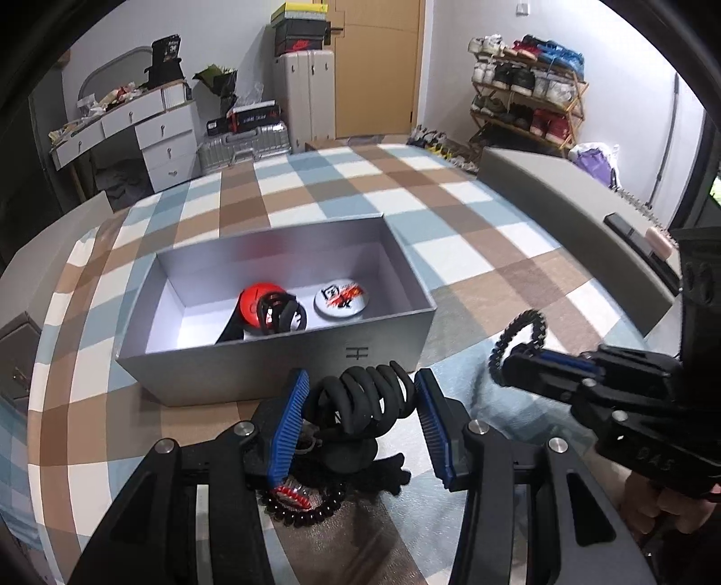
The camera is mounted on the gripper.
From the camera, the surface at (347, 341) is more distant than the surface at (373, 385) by 0.034 metres.
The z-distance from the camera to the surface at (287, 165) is 0.433 metres.
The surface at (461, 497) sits 0.126 metres from the camera.
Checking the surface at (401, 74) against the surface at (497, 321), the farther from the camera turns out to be the surface at (401, 74).
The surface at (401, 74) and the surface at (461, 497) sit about 2.541 metres from each other.
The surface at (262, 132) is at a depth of 1.094 metres.
